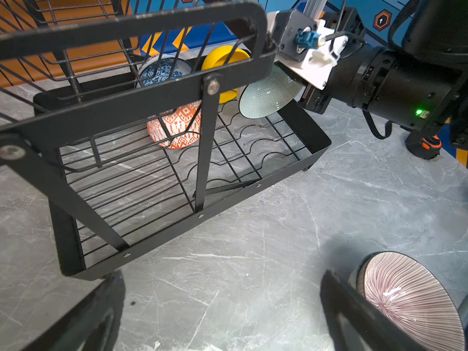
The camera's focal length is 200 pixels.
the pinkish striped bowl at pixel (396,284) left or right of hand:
right
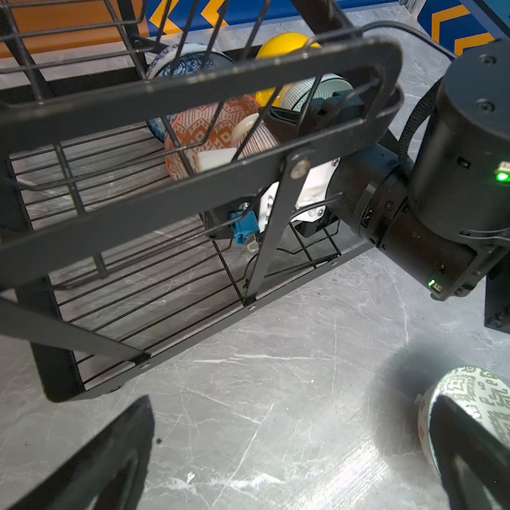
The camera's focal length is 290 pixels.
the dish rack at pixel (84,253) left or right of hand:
left
